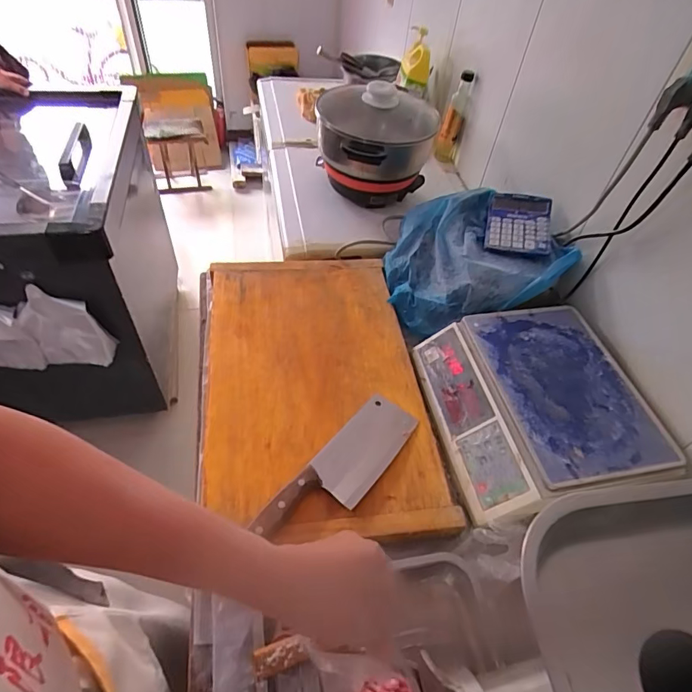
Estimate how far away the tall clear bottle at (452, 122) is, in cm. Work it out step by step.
Opposite edges: (468, 70), (441, 162)
Real size ≈ 26.9 cm
Size in pixels = √((468 - 441)² + (162 - 70)²) = 96 px
Focal length ≈ 440 px
Distance = focal length × real size / size in pixels = 440 × 26.9 / 96 = 123.3 cm
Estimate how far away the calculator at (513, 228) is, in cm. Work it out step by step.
Opposite edges: (485, 224), (550, 224)
Real size ≈ 12.7 cm
Size in pixels = 550 - 485 = 65 px
Distance = focal length × real size / size in pixels = 440 × 12.7 / 65 = 86.0 cm
